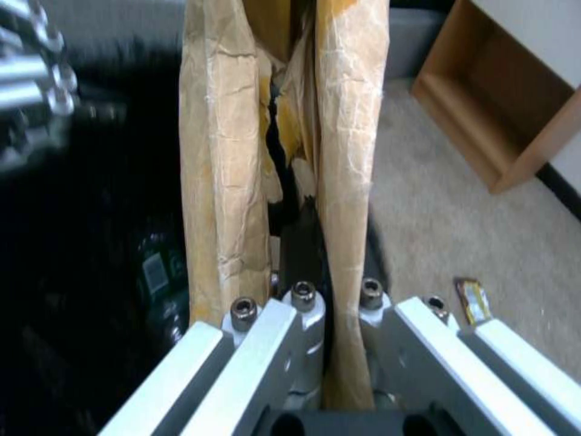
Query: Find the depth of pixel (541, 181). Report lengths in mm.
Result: 1057
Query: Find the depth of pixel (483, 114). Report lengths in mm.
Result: 1033
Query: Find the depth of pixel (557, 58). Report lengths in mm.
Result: 743
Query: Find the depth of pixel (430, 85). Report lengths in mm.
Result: 1033
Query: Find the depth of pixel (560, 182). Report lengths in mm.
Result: 1018
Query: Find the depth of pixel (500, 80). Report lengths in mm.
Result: 1097
